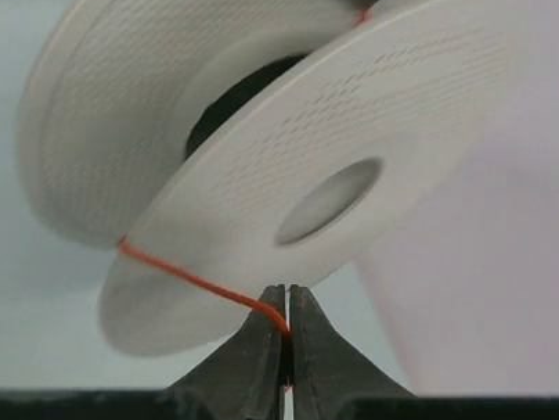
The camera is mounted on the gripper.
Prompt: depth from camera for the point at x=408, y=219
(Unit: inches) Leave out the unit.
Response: 25.1

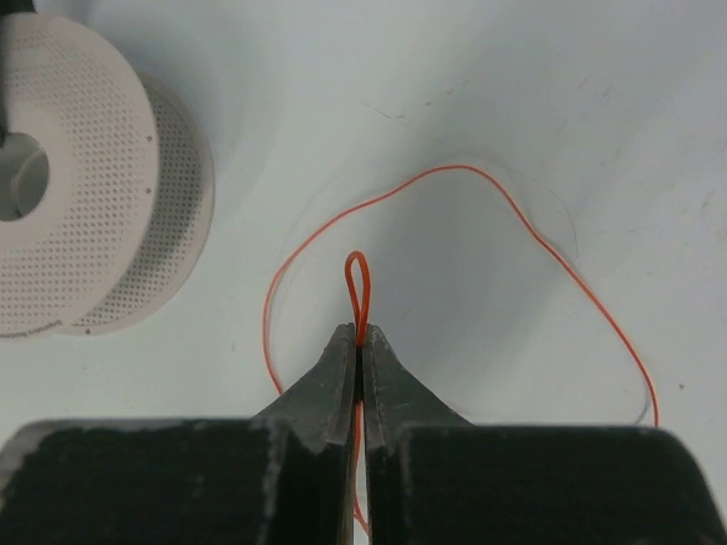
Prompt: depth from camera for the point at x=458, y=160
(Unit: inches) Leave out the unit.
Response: 11.9

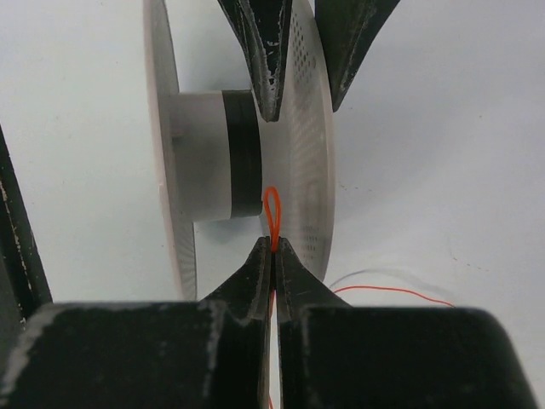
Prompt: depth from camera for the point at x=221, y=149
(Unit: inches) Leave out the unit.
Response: 6.6

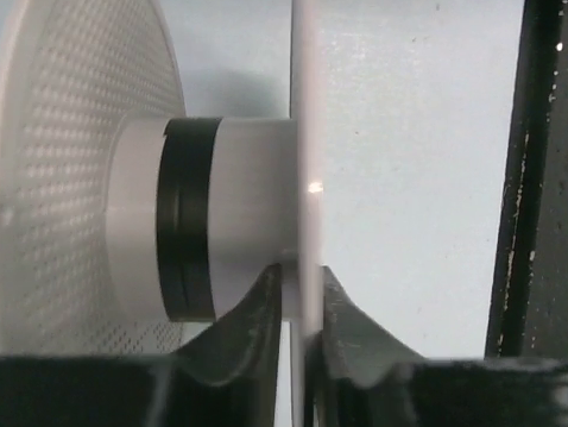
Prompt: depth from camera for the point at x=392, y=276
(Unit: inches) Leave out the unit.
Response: 11.9

